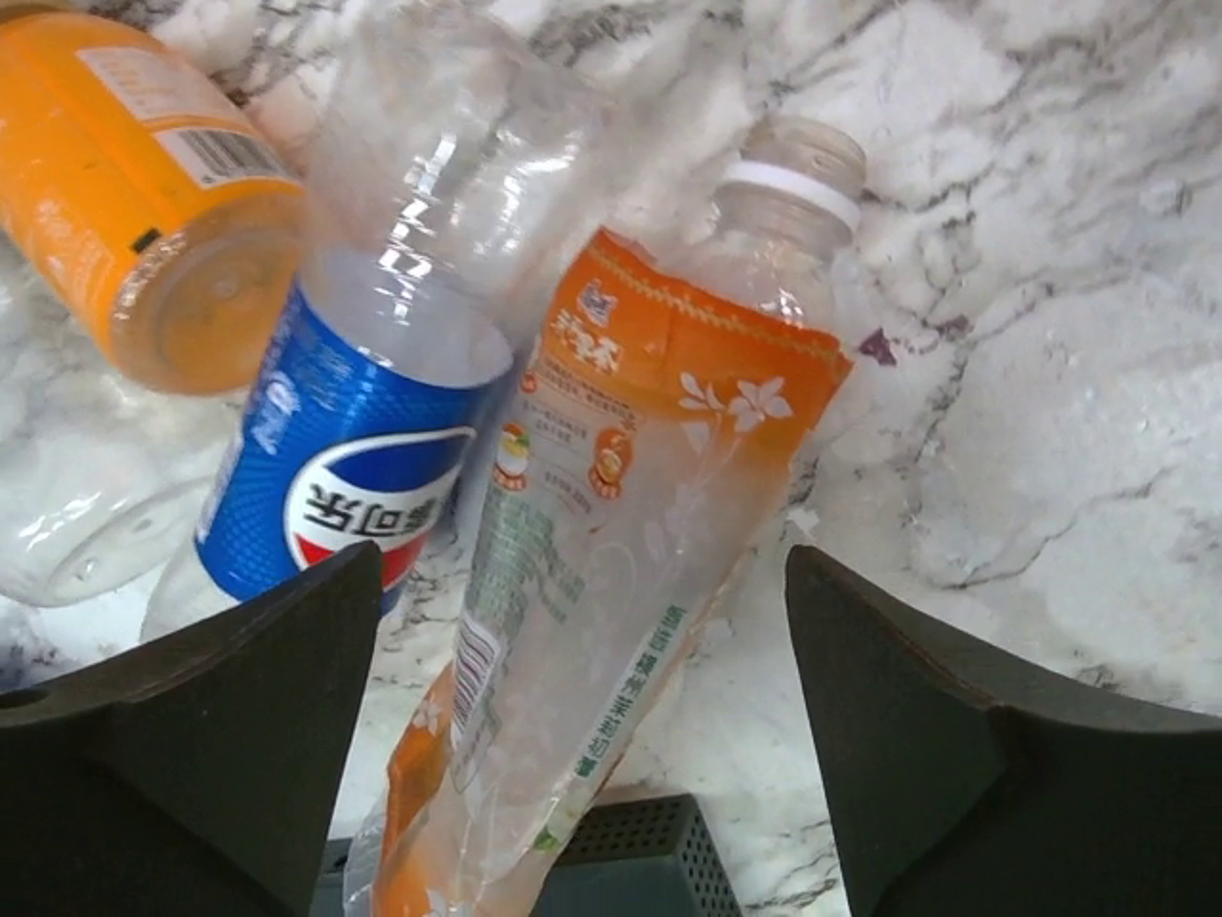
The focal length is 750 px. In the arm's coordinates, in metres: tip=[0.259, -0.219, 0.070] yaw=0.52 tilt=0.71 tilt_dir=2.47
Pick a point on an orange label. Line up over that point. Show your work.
Orange label: pixel (121, 142)
Spot straight below the gripper: (587, 558)
Offset right in the image ≈ -0.109 m
Offset up in the image ≈ 0.087 m
Image right, in the arm's axes = (cos(yaw), sin(yaw)) = (cos(0.52), sin(0.52)) = (0.868, 0.497)
Image up, in the arm's axes = (-sin(yaw), cos(yaw)) = (-0.497, 0.868)
Move = offset right × image right + offset up × image up = -0.109 × (0.868, 0.497) + 0.087 × (-0.497, 0.868) = (-0.138, 0.021) m
New position = tip + move = (0.259, -0.219) + (-0.138, 0.021) = (0.121, -0.198) m
Length of the move = √((-0.138)² + 0.021²) = 0.140 m
Already lined up (within 0.02 m)? 0.140 ≥ 0.02, so no
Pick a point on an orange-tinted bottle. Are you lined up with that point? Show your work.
Orange-tinted bottle: pixel (146, 199)
Spot straight below the gripper: (587, 558)
Offset right in the image ≈ -0.100 m
Offset up in the image ≈ 0.073 m
Image right, in the arm's axes = (cos(yaw), sin(yaw)) = (cos(0.52), sin(0.52)) = (0.868, 0.497)
Image up, in the arm's axes = (-sin(yaw), cos(yaw)) = (-0.497, 0.868)
Move = offset right × image right + offset up × image up = -0.100 × (0.868, 0.497) + 0.073 × (-0.497, 0.868) = (-0.123, 0.014) m
New position = tip + move = (0.259, -0.219) + (-0.123, 0.014) = (0.136, -0.205) m
Length of the move = √((-0.123)² + 0.014²) = 0.124 m
Lined up (within 0.02 m)? 0.124 ≥ 0.02, so no
